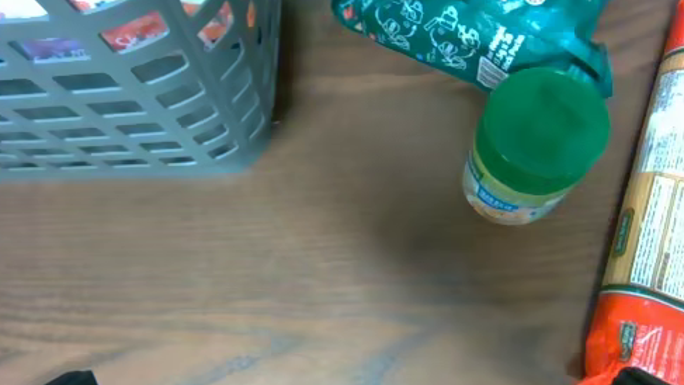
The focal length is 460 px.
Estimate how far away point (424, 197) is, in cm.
31.9
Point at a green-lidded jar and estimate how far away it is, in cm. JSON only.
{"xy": [544, 131], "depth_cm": 23.7}
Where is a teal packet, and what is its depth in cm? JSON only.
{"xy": [481, 35], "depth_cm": 28.2}
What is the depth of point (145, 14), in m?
0.163
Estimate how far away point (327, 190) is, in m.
0.325
